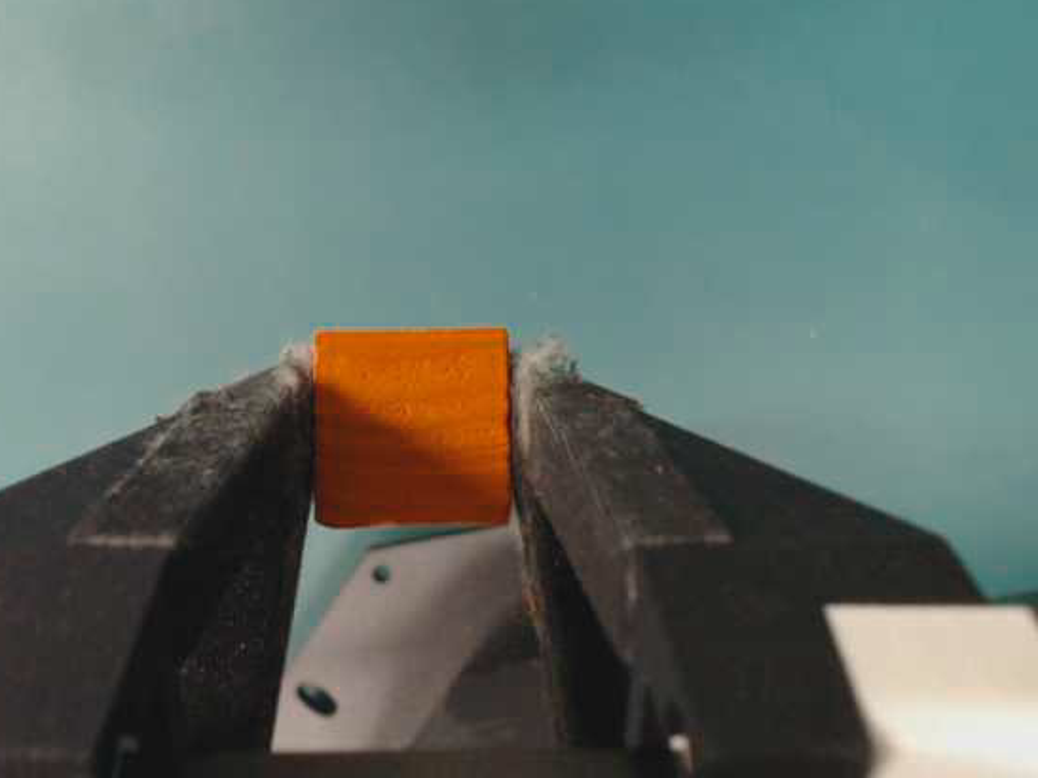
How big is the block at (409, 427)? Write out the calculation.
Real size ~ 2.4 cm
Opposite edges: (316, 429), (508, 426)
Size in the image = sqrt((508 - 316)**2 + (429 - 426)**2) = 192 px
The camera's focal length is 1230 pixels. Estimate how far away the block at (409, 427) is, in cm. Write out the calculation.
Distance = focal length * real size / size in the image = 1230 * 2.4 / 192 = 15.4 cm
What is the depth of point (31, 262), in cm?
36.3
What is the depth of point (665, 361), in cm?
34.3
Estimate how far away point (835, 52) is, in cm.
34.3
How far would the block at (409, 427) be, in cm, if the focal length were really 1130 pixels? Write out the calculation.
Distance = focal length * real size / size in the image = 1130 * 2.4 / 192 = 14.1 cm
